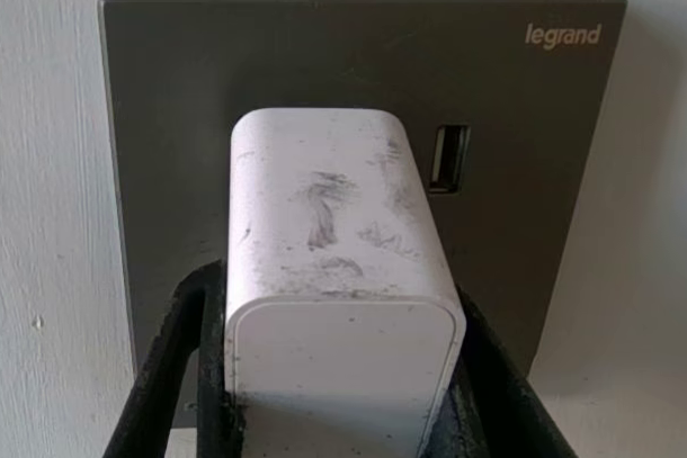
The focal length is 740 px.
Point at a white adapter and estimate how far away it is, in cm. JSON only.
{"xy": [341, 298], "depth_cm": 9.1}
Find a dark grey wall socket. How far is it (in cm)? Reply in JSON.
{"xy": [482, 64], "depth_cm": 12.8}
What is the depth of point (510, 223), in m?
0.144
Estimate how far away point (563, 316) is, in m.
0.161
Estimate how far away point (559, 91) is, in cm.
13.2
